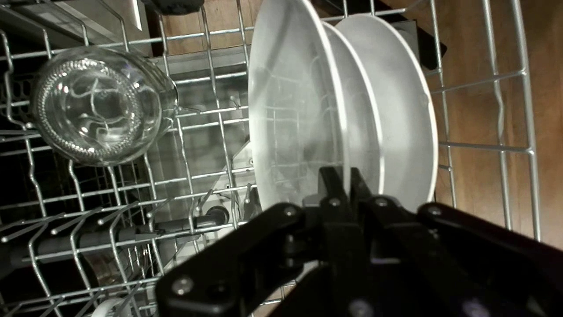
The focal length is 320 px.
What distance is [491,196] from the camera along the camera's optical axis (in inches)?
39.90

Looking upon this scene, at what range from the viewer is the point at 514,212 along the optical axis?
1.02m

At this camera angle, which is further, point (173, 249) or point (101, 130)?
point (173, 249)

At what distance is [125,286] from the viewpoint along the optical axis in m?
0.37

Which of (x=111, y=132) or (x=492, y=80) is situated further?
(x=492, y=80)

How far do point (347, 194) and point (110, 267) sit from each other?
1.135ft

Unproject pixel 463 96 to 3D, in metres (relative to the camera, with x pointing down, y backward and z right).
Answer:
(-0.190, -0.978, 0.546)

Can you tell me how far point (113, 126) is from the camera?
0.677ft

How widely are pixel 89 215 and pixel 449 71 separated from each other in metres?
0.99

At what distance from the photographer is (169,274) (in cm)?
9.0

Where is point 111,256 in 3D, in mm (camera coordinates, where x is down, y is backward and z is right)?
(113, -378, -202)

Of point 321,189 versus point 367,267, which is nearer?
point 367,267

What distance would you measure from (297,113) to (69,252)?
0.956 feet

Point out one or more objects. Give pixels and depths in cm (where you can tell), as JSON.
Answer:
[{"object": "plate", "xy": [294, 101], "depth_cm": 24.5}, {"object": "clear glass", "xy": [103, 105]}]

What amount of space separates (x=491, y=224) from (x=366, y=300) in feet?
0.23

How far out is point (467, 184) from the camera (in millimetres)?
1007

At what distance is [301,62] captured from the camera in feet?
0.73

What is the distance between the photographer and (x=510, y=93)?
3.242 ft
